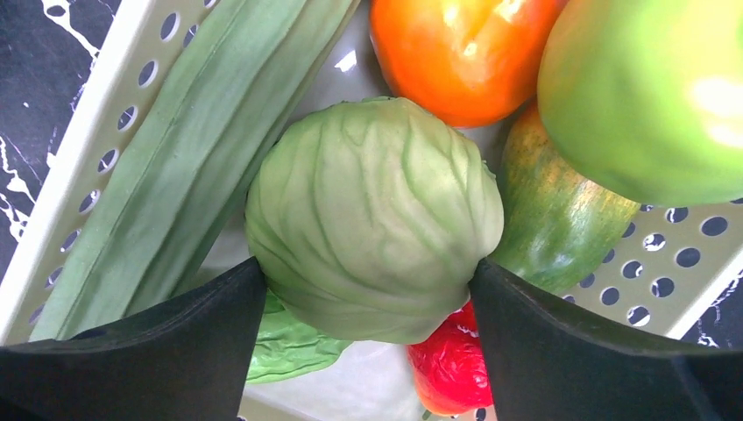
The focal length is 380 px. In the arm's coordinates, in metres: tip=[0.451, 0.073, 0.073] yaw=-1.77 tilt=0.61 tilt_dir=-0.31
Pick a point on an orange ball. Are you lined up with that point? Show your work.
Orange ball: pixel (456, 48)
Spot straight below the gripper: (367, 263)
Gap right in the image ≈ 0.031 m
Gap up in the image ≈ 0.079 m
Image right, in the arm's axes = (cos(yaw), sin(yaw)) = (cos(-1.77), sin(-1.77)) = (-0.198, -0.980)
Image up, in the arm's axes = (-sin(yaw), cos(yaw)) = (0.980, -0.198)
Move = gap right · image right + gap up · image up = 0.031 · (-0.198, -0.980) + 0.079 · (0.980, -0.198) = (0.071, -0.046) m
Goal = tip + move = (0.451, 0.073) + (0.071, -0.046) = (0.522, 0.027) m
Distance to move = √(0.071² + (-0.046)²) = 0.085 m
Lined up (within 0.02 m)? 0.085 ≥ 0.02, so no
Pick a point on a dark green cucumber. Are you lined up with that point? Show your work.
Dark green cucumber: pixel (561, 228)
Spot straight below the gripper: (367, 263)
Gap right in the image ≈ 0.081 m
Gap up in the image ≈ 0.011 m
Image right, in the arm's axes = (cos(yaw), sin(yaw)) = (cos(-1.77), sin(-1.77)) = (-0.198, -0.980)
Image up, in the arm's axes = (-sin(yaw), cos(yaw)) = (0.980, -0.198)
Move = gap right · image right + gap up · image up = 0.081 · (-0.198, -0.980) + 0.011 · (0.980, -0.198) = (-0.005, -0.082) m
Goal = tip + move = (0.451, 0.073) + (-0.005, -0.082) = (0.446, -0.009) m
Distance to move = √((-0.005)² + (-0.082)²) = 0.082 m
Lined up (within 0.02 m)? 0.082 ≥ 0.02, so no
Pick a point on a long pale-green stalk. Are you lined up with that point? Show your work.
Long pale-green stalk: pixel (193, 149)
Spot straight below the gripper: (367, 263)
Gap right in the image ≈ -0.052 m
Gap up in the image ≈ 0.048 m
Image right, in the arm's axes = (cos(yaw), sin(yaw)) = (cos(-1.77), sin(-1.77)) = (-0.198, -0.980)
Image up, in the arm's axes = (-sin(yaw), cos(yaw)) = (0.980, -0.198)
Move = gap right · image right + gap up · image up = -0.052 · (-0.198, -0.980) + 0.048 · (0.980, -0.198) = (0.057, 0.041) m
Goal = tip + move = (0.451, 0.073) + (0.057, 0.041) = (0.508, 0.114) m
Distance to move = √(0.057² + 0.041²) = 0.070 m
Lined up (within 0.02 m)? 0.070 ≥ 0.02, so no
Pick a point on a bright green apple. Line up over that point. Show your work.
Bright green apple: pixel (649, 88)
Spot straight below the gripper: (367, 263)
Gap right in the image ≈ 0.064 m
Gap up in the image ≈ 0.064 m
Image right, in the arm's axes = (cos(yaw), sin(yaw)) = (cos(-1.77), sin(-1.77)) = (-0.198, -0.980)
Image up, in the arm's axes = (-sin(yaw), cos(yaw)) = (0.980, -0.198)
Move = gap right · image right + gap up · image up = 0.064 · (-0.198, -0.980) + 0.064 · (0.980, -0.198) = (0.050, -0.075) m
Goal = tip + move = (0.451, 0.073) + (0.050, -0.075) = (0.501, -0.002) m
Distance to move = √(0.050² + (-0.075)²) = 0.090 m
Lined up before moving (within 0.02 m)? 0.090 ≥ 0.02, so no
